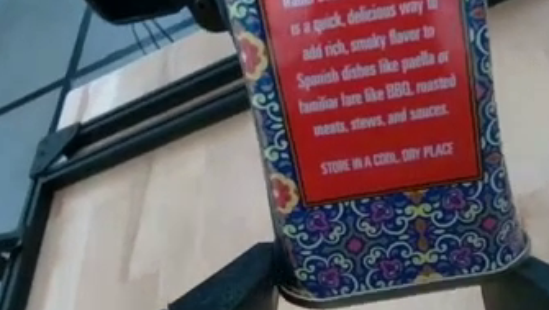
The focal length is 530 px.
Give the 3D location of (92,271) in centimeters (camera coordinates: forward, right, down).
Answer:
(53.4, -17.5, 11.4)

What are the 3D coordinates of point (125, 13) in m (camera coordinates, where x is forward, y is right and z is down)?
(0.195, -0.052, -0.050)

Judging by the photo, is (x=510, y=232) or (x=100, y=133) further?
(x=100, y=133)

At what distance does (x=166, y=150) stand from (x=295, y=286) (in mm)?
521

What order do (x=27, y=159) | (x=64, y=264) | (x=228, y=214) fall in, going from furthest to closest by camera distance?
(x=27, y=159), (x=64, y=264), (x=228, y=214)

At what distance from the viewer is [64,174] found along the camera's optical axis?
0.64 m

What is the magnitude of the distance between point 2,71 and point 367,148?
144.51 inches

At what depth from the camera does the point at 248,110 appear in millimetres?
576

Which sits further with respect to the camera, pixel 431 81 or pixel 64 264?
pixel 64 264

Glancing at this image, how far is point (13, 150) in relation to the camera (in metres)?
2.67

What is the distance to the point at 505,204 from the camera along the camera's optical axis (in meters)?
0.09

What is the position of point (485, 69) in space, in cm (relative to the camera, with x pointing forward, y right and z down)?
(8.1, 3.3, -1.3)

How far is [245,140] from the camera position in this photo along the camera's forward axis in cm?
54.6

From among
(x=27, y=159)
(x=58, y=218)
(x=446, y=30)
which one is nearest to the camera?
(x=446, y=30)

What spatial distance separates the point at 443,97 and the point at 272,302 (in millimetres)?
46

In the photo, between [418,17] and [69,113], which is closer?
[418,17]

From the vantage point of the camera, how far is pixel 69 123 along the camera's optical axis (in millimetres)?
730

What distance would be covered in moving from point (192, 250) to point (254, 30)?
0.42 meters

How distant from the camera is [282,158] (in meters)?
0.09

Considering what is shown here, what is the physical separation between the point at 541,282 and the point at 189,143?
20.81 inches

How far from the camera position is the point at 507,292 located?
88 millimetres

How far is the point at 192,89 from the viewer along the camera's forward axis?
0.62 m

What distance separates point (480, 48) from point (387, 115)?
0.70 inches
